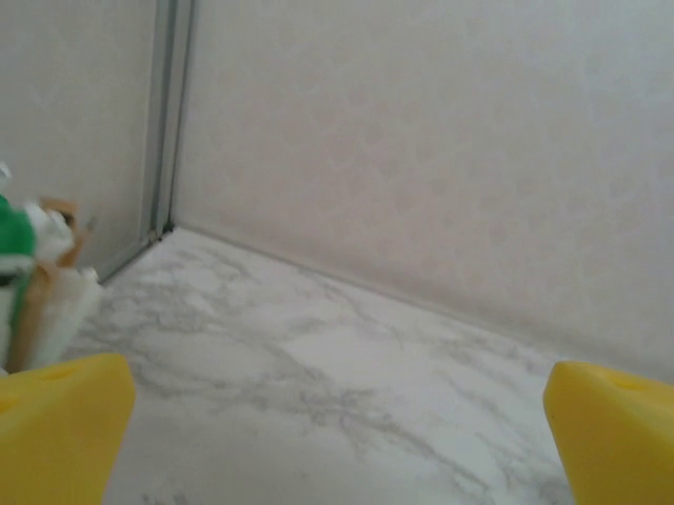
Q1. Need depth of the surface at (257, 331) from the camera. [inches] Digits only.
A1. 16.9

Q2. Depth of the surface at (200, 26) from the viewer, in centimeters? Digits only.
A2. 47.3

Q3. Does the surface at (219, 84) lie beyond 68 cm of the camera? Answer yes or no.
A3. No.

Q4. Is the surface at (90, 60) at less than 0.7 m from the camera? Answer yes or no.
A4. Yes.

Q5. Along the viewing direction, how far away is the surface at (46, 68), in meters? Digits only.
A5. 0.330

